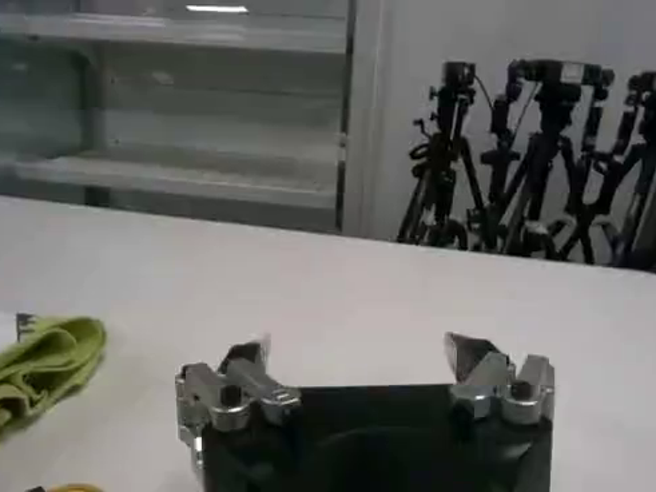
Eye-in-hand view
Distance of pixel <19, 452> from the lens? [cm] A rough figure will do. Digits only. 27
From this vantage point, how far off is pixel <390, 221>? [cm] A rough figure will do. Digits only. 160
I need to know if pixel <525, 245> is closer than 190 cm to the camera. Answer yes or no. yes
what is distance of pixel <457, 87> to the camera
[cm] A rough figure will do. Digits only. 99
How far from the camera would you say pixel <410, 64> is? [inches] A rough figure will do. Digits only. 58
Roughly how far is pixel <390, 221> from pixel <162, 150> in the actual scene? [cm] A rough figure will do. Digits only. 81
